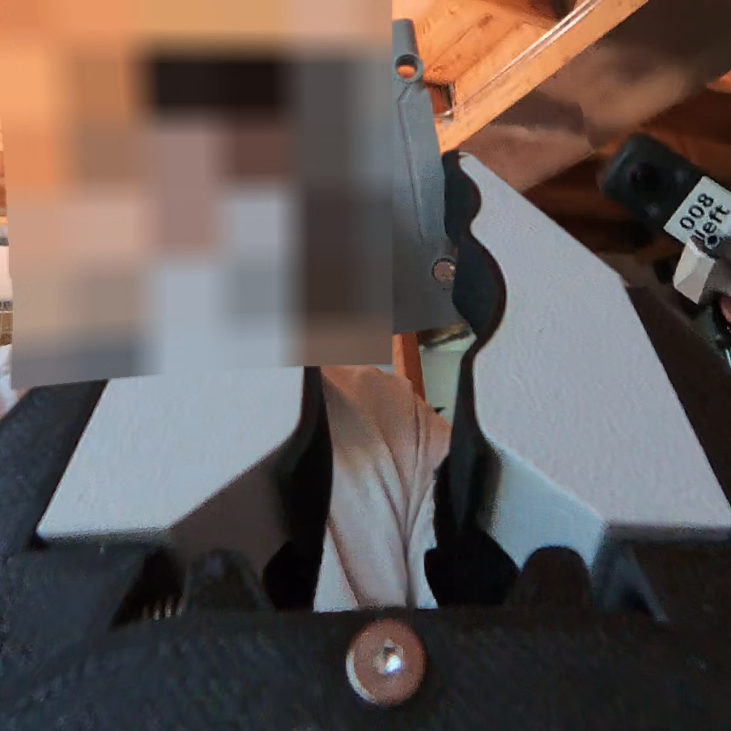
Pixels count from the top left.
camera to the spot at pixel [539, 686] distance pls 0.055 m
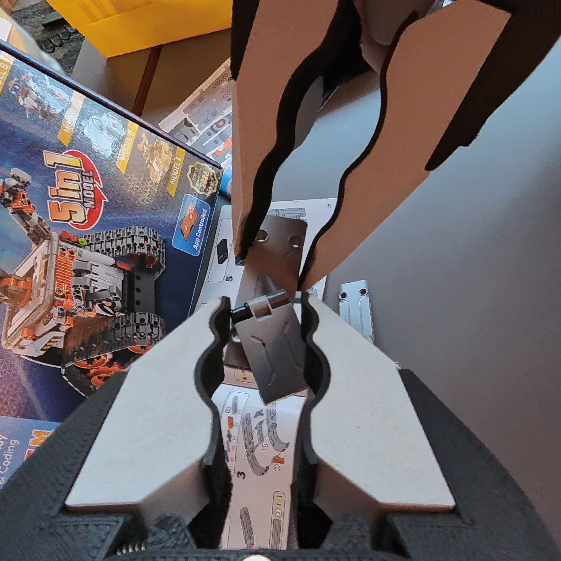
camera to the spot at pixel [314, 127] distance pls 0.389 m
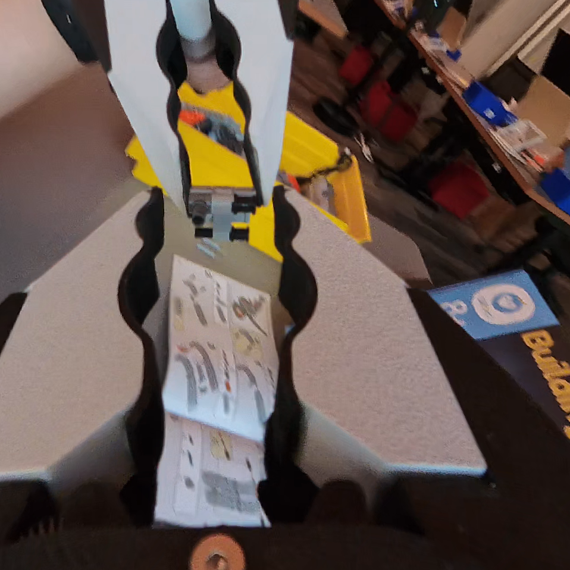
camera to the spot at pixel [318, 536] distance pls 0.057 m
